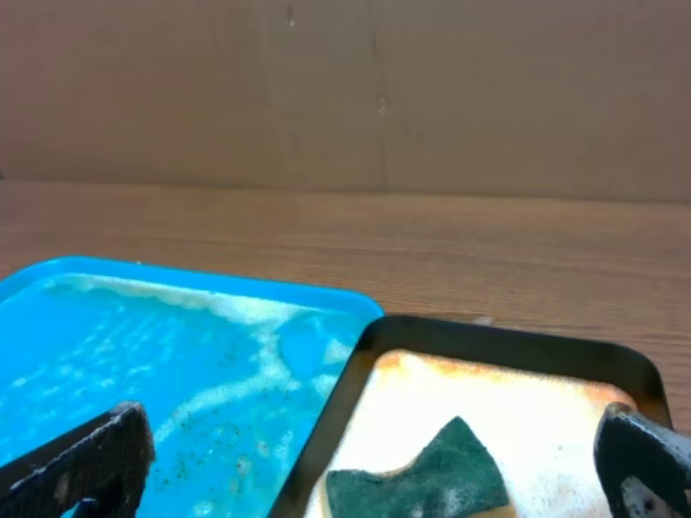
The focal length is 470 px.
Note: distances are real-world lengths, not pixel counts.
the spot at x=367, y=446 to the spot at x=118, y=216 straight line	54.3 cm.
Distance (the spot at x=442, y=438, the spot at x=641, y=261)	31.4 cm.
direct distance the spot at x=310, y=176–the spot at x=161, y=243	22.4 cm.
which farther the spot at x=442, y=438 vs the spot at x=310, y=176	The spot at x=310, y=176.
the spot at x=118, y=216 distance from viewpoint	67.6 cm.
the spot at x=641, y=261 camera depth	44.0 cm.
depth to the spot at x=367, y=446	28.4 cm.
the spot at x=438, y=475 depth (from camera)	23.8 cm.
